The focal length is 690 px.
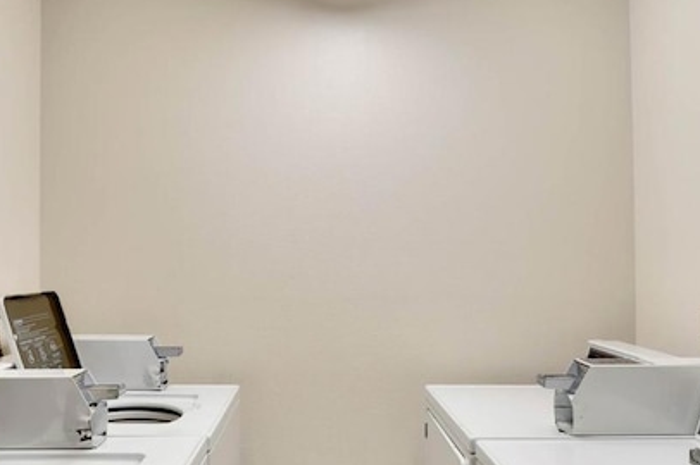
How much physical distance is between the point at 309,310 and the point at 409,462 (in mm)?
703

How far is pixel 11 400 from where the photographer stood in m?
1.61

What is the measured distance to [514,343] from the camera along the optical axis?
2689 millimetres

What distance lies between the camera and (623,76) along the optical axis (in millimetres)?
2759

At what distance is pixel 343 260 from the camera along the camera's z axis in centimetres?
268

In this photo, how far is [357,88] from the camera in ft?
8.86

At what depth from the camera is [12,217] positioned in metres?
2.43

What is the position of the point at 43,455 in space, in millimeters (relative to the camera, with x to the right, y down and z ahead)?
(-716, 522, 1563)

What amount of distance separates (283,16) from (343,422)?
159 cm

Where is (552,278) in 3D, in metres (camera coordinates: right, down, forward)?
(0.78, 0.18, 2.71)

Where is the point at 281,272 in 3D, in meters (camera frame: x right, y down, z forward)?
(-0.27, 0.16, 2.67)

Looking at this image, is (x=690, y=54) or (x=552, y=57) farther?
(x=552, y=57)

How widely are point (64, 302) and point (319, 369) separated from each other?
103 cm

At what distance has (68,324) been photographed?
2.53 meters

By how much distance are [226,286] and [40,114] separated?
998 mm

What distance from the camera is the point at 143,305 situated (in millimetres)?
2650

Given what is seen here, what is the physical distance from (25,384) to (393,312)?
1.43 meters

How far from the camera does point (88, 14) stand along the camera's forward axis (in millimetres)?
2688

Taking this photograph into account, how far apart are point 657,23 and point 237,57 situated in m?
1.53
